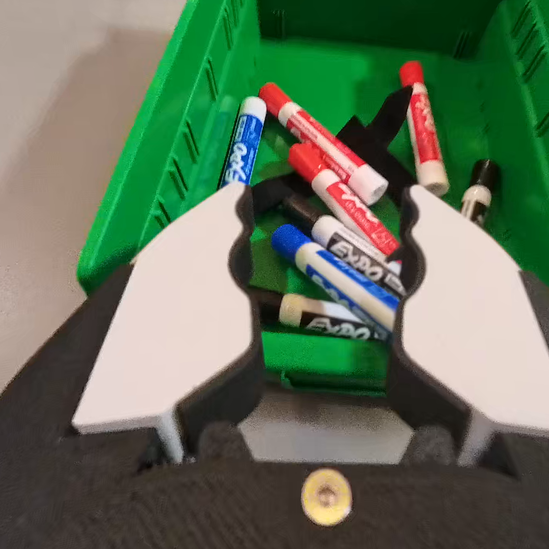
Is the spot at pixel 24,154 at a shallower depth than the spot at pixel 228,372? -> nope
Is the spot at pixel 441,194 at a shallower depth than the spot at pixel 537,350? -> nope
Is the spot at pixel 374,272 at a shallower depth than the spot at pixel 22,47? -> yep
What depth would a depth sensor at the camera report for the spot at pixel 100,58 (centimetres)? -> 32.7 cm
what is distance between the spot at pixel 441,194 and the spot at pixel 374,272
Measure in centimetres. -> 8.6 cm
